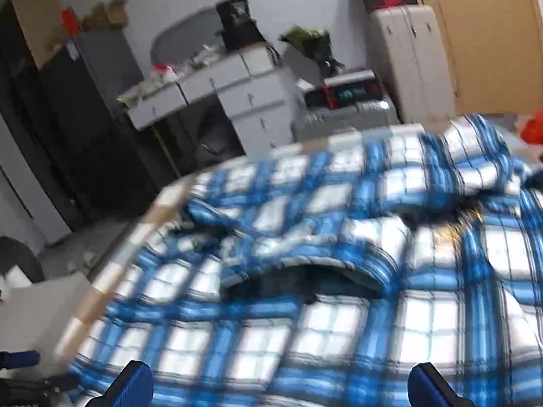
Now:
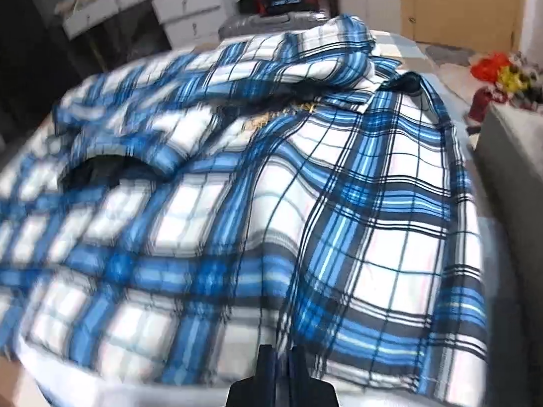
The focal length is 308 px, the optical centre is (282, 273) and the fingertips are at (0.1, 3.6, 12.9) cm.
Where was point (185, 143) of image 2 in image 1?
[393, 256]
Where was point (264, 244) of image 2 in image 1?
[536, 359]
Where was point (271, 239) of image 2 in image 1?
[541, 354]
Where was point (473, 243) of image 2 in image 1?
out of view
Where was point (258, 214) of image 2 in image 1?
[517, 333]
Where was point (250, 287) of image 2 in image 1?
[528, 394]
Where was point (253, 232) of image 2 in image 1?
[518, 348]
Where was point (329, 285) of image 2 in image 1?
out of view
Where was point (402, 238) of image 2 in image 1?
out of view
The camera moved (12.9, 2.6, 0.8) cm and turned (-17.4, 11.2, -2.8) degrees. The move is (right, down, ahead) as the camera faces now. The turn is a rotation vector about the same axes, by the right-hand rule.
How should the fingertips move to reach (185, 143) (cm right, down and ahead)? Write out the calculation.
Match in image 1: (393, 256)
Lens distortion: too large to triangulate
Depth: about 23.2 cm
Right of the camera: about -8.1 cm
Down from the camera: about -10.9 cm
Offset = (right, down, depth) - fingertips = (-8.1, -10.9, 23.2) - (0.1, 3.6, 12.9) = (-8.2, -14.5, 10.3) cm
Would the fingertips close on that exact spot? no
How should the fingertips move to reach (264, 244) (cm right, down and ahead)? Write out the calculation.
Match in image 1: (536, 359)
Lens distortion: too large to triangulate
Depth: about 16.2 cm
Right of the camera = (x - centre x) * depth / focal length = (264 - 282) * 16.2 / 308 = -0.9 cm
Down from the camera = (y - centre y) * depth / focal length = (244 - 273) * 16.2 / 308 = -1.5 cm
Offset = (right, down, depth) - fingertips = (-0.9, -1.5, 16.2) - (0.1, 3.6, 12.9) = (-1.0, -5.1, 3.3) cm
Would the fingertips close on that exact spot? no
